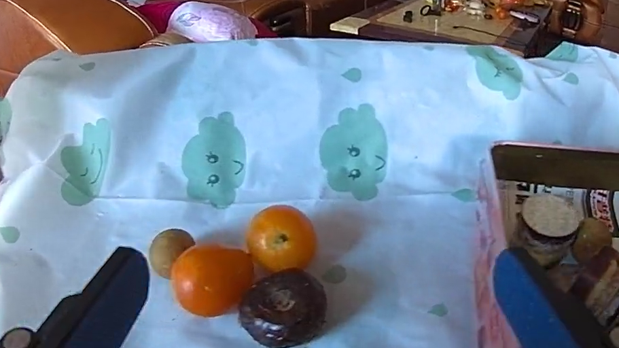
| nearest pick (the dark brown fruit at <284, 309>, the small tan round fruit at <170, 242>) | The dark brown fruit |
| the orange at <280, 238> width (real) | 0.033m |
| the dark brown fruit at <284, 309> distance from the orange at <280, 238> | 0.036m |
